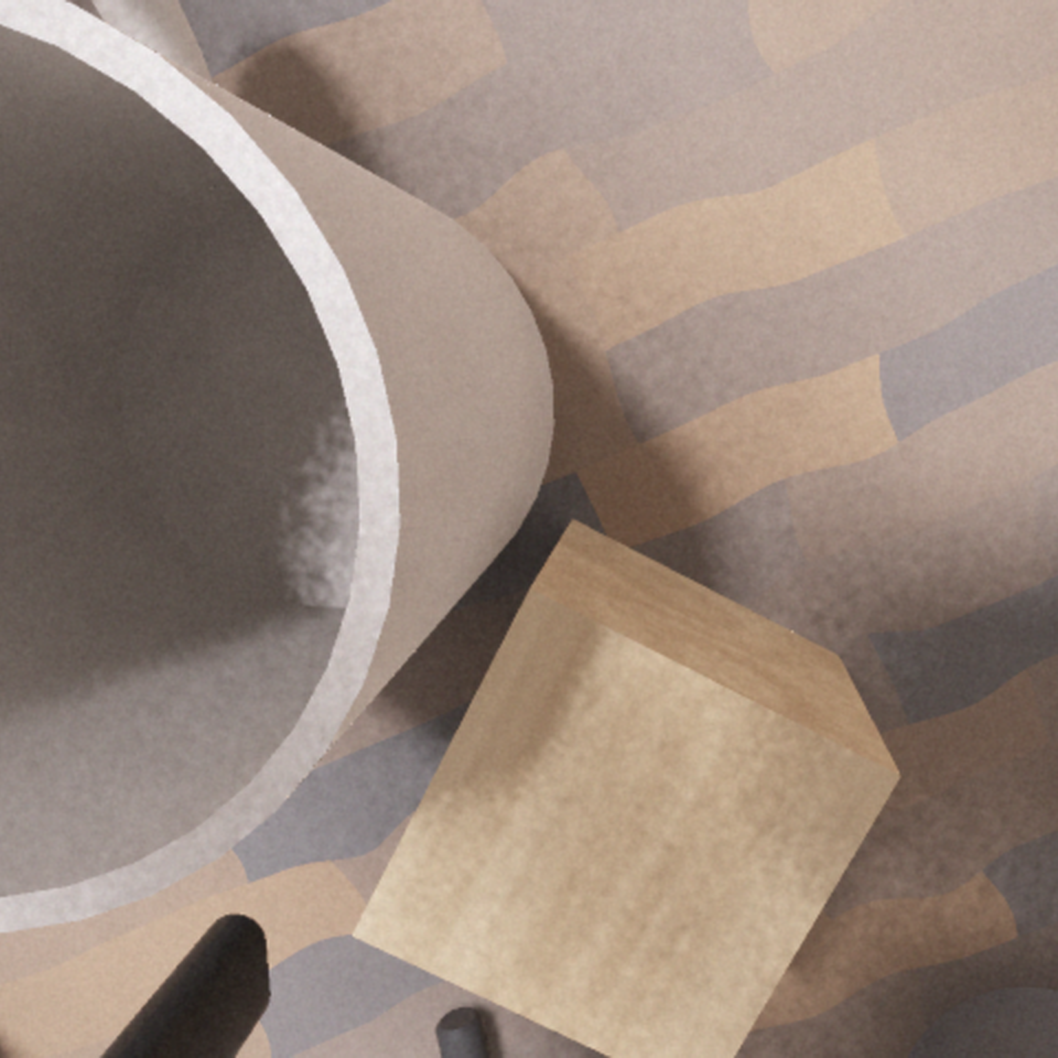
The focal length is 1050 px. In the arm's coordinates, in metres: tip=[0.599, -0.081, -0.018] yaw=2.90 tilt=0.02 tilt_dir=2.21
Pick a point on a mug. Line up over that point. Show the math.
Mug: at (203, 452)
Where the gripper would land: (693, 949)
Offset right in the picture ≈ -0.080 m
Offset up in the picture ≈ 0.061 m
Picture right, in the arm's axes = (cos(yaw), sin(yaw)) = (cos(2.90), sin(2.90)) = (-0.971, 0.239)
Picture up, in the arm's axes = (-sin(yaw), cos(yaw)) = (-0.239, -0.971)
Move = offset right * picture right + offset up * picture up = -0.080 * (-0.971, 0.239) + 0.061 * (-0.239, -0.971) = (0.063, -0.078) m
Target = tip + move = (0.599, -0.081) + (0.063, -0.078) = (0.662, -0.159) m
Distance to move = sqrt(0.063^2 + (-0.078)^2) = 0.100 m
Lined up before moving (within 0.02 m)? 0.100 >= 0.02, so no
